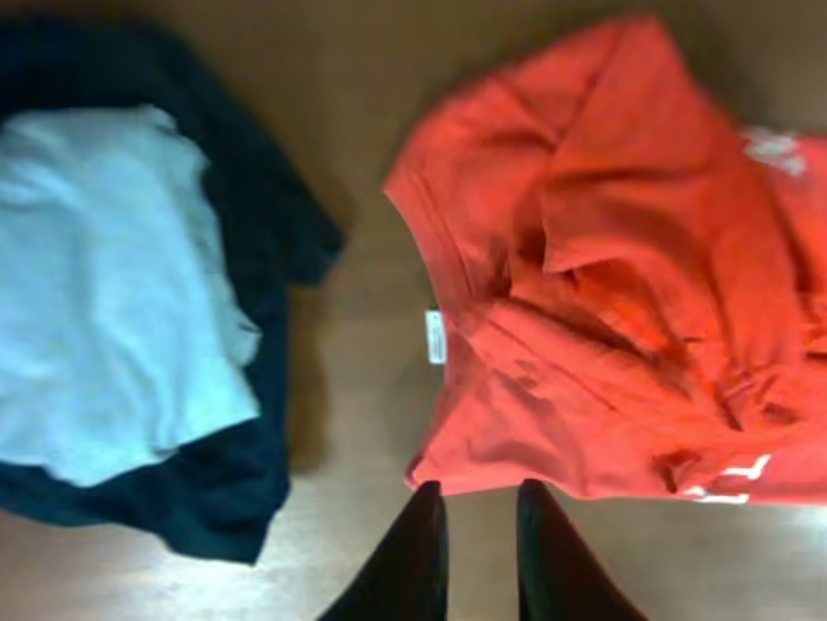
In the wrist camera image, what side-to-side and up-down translation aligns the tool tip with the dark garment located at [13, 66]?
Answer: Left by 9.7 in, up by 2.3 in
What distance is the dark garment located at [13, 66] from the camera at?
Answer: About 11.4 in
